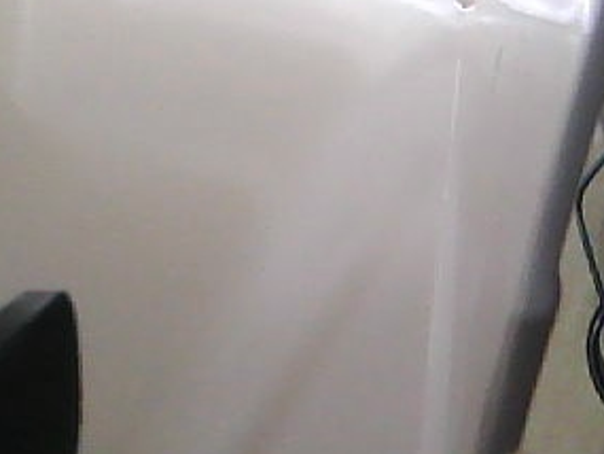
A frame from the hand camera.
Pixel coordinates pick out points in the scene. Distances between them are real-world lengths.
Determine the distance from the spot at (363, 147) to the spot at (412, 247). Answer in a sentence.
Between the spot at (363, 147) and the spot at (412, 247), the distance is 3.0 inches.

Could you tell me how far apart the spot at (257, 15) and the spot at (81, 200) really are? Answer in a sentence.
The estimated distance from the spot at (81, 200) to the spot at (257, 15) is 8.3 inches.

Which one is closer to the lens, the spot at (427, 317) or the spot at (566, 300), in this image? Answer in a sentence.
Of the two, the spot at (427, 317) and the spot at (566, 300), the one nearest the camera is the spot at (427, 317).

Okay, how far behind the spot at (412, 247) does the spot at (257, 15) sit? Answer in a sentence.
Measured from the camera, the spot at (257, 15) sits behind the spot at (412, 247) by 7.2 inches.

Find the distance between the spot at (259, 217) and the camera. Answer in a sentence.
The z-distance from the camera to the spot at (259, 217) is 13.4 inches.

What depth would a depth sensor at the camera report for the spot at (363, 147)? Answer in a sentence.
Relative to the camera, the spot at (363, 147) sits at a depth of 15.5 inches.

